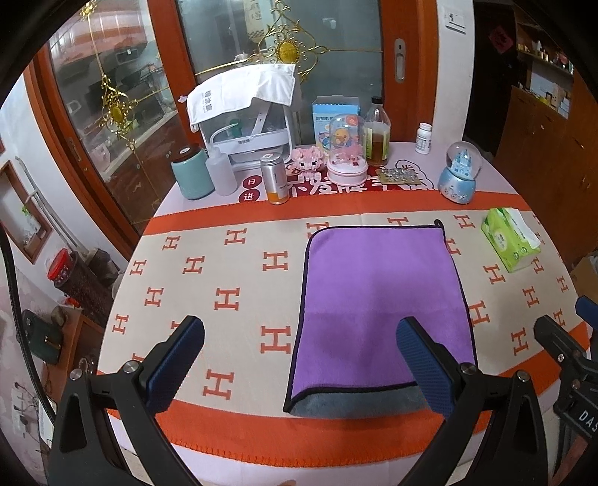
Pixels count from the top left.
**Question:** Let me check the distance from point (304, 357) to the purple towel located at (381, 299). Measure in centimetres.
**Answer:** approx. 14.9 centimeters

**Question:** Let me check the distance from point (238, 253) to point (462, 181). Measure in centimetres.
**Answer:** approx. 53.2 centimeters

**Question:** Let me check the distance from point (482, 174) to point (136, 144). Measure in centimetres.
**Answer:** approx. 131.4 centimeters

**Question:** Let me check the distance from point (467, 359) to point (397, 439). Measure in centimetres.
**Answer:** approx. 16.0 centimeters

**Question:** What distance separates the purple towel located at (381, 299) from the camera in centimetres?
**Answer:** approx. 34.4 centimeters

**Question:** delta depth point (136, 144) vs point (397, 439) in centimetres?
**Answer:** approx. 50.3 centimeters

